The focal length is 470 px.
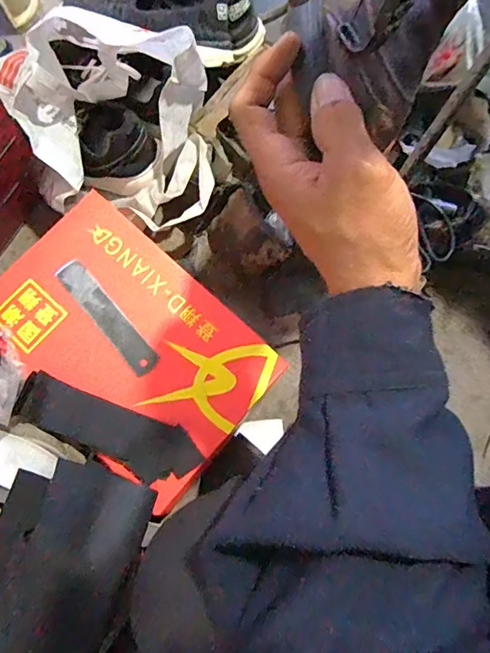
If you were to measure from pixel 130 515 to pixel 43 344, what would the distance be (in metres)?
0.207

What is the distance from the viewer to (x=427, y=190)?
26.33 inches

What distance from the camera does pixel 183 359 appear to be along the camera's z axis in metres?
0.541

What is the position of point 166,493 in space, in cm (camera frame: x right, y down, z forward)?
(-8.6, 17.6, 51.0)

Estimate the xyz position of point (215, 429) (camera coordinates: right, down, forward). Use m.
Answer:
(-0.036, 0.112, 0.534)

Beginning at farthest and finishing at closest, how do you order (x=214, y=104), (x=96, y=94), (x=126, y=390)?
(x=214, y=104) > (x=96, y=94) > (x=126, y=390)

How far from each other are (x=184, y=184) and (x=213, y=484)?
1.222 feet

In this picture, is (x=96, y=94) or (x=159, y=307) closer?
(x=159, y=307)

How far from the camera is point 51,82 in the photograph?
483mm

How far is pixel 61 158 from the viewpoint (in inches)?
20.92

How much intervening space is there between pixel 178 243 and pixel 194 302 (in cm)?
17.4

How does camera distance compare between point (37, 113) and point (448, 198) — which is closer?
point (37, 113)

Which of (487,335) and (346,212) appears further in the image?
(487,335)

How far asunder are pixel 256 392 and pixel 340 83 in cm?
36.5

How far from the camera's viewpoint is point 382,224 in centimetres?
22.8

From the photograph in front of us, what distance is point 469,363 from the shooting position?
723 millimetres

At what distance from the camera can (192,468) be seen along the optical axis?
518 millimetres

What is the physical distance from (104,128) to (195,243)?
0.208m

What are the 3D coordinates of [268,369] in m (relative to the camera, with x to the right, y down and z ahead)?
(0.023, 0.048, 0.555)

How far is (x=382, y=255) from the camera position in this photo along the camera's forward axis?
0.234 metres

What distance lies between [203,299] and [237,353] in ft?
0.246

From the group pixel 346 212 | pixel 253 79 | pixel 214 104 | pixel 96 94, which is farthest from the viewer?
pixel 214 104

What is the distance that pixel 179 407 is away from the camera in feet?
1.739
